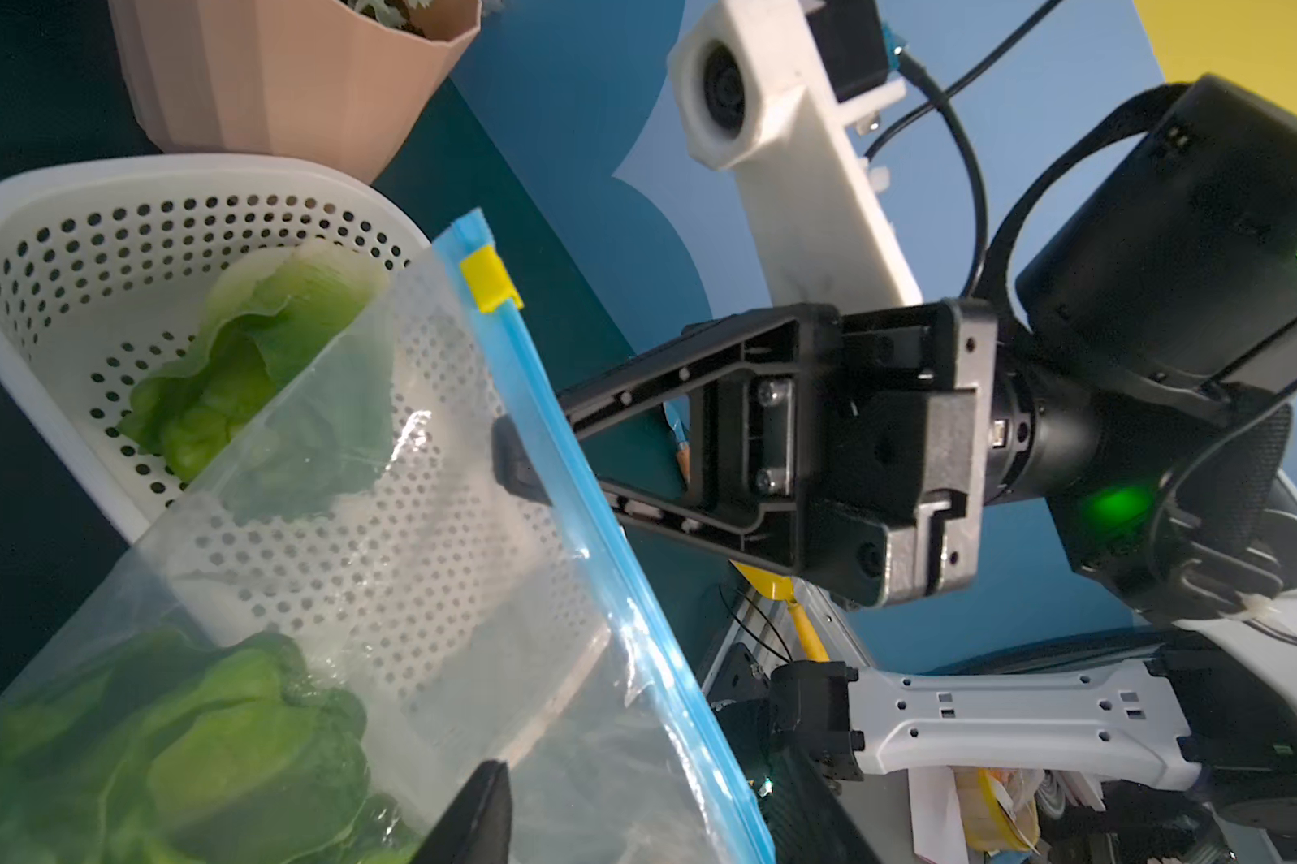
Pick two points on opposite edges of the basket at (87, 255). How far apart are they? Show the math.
Real span: about 18.2 cm
Opposite edges: (18, 404), (269, 157)
Span in pixels = sqrt((269 - 18)^2 + (404 - 157)^2) = 352 px
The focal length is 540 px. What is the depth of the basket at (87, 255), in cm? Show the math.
Distance = focal length * real span / span in pixels = 540 * 18.2 / 352 = 27.9 cm
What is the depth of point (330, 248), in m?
0.344
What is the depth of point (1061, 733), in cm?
36.1
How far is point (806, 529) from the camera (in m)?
0.150
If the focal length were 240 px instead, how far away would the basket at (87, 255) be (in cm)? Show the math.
Distance = focal length * real span / span in pixels = 240 * 18.2 / 352 = 12.4 cm
